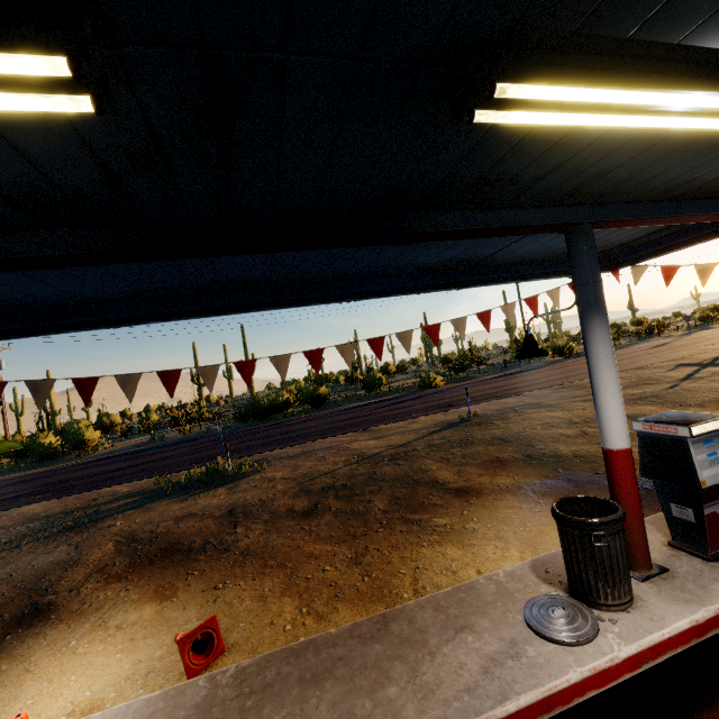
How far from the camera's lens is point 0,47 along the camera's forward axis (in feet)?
3.98

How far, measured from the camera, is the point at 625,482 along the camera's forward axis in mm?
3926

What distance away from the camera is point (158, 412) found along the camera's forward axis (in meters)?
55.8

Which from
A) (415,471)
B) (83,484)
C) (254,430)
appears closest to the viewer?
(415,471)

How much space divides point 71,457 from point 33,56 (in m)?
26.5

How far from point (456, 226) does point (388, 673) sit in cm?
417

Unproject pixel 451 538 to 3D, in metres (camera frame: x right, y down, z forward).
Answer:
(1.44, 2.81, 5.64)

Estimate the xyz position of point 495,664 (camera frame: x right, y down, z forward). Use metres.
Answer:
(1.18, 2.63, 3.11)

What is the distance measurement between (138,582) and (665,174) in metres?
8.66

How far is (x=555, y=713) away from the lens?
9.23ft

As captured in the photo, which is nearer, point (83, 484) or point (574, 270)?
point (574, 270)

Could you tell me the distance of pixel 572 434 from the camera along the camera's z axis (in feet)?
30.8

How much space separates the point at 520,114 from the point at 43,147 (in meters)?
2.50

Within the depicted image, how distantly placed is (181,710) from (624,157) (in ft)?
20.0

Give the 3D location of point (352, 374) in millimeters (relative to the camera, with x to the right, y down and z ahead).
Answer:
(-876, 1819, 43125)

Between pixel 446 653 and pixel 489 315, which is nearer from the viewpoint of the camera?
pixel 446 653

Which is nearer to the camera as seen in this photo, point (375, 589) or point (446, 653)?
point (446, 653)

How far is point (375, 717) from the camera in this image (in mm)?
2814

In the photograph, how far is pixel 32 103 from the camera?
1.35 m

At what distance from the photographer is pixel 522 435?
392 inches

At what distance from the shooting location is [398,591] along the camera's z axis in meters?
4.59

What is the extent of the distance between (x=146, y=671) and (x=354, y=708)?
2.54m

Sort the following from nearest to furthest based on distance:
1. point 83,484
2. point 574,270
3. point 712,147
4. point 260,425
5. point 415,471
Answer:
point 712,147 → point 574,270 → point 415,471 → point 83,484 → point 260,425
